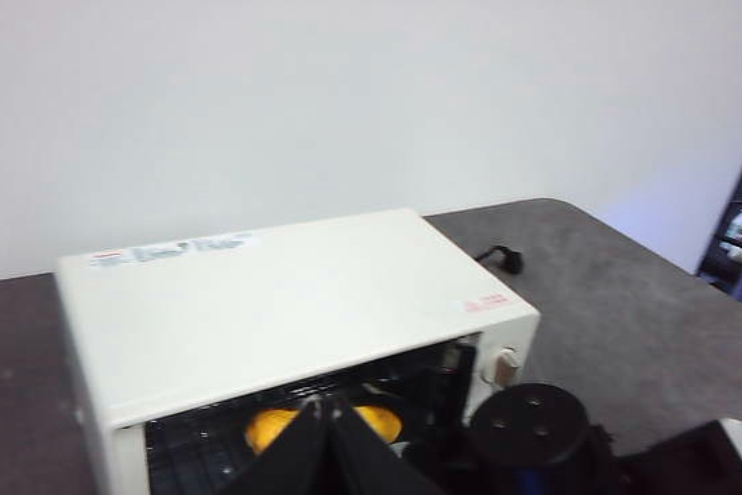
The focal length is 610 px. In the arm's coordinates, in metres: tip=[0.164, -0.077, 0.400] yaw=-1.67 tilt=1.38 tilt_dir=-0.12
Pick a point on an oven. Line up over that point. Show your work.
Oven: at (278, 297)
Where the gripper would land: below the image
Gap right in the image ≈ -0.022 m
Gap up in the image ≈ 0.318 m
Image right, in the arm's axes = (cos(yaw), sin(yaw)) = (cos(-1.67), sin(-1.67)) = (-0.099, -0.995)
Image up, in the arm's axes = (-sin(yaw), cos(yaw)) = (0.995, -0.099)
Move = gap right × image right + gap up × image up = -0.022 × (-0.099, -0.995) + 0.318 × (0.995, -0.099) = (0.319, -0.010) m
Target = tip + move = (0.164, -0.077) + (0.319, -0.010) = (0.483, -0.087) m
Distance to move = √(0.319² + (-0.010)²) = 0.319 m
Lined up already (within 0.02 m)? 0.319 ≥ 0.02, so no
